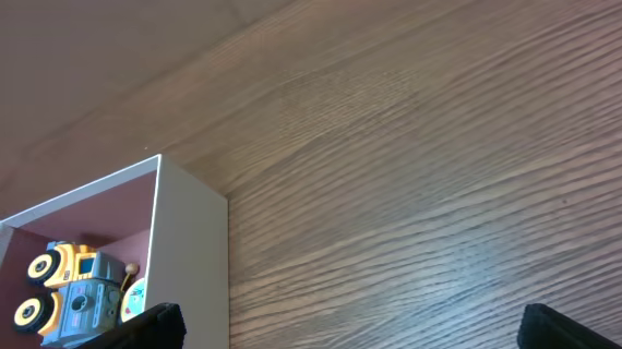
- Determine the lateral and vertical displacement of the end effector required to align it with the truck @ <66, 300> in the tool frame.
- The gripper should go 0.251 m left and 0.144 m down.
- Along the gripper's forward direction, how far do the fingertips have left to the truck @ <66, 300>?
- Approximately 0.172 m.
